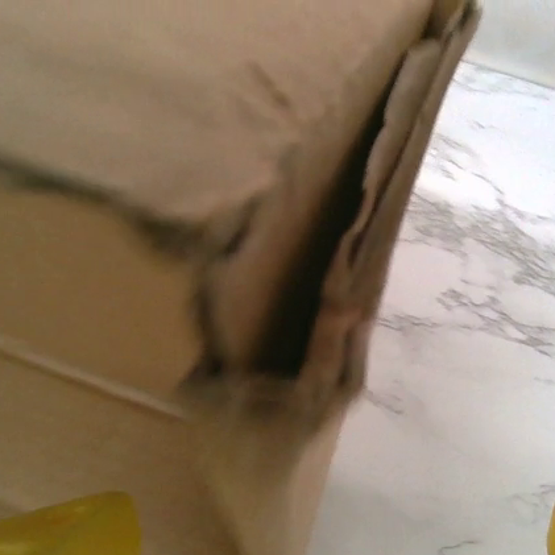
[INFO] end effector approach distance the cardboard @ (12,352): 0.09 metres.
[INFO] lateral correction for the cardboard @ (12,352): Left.
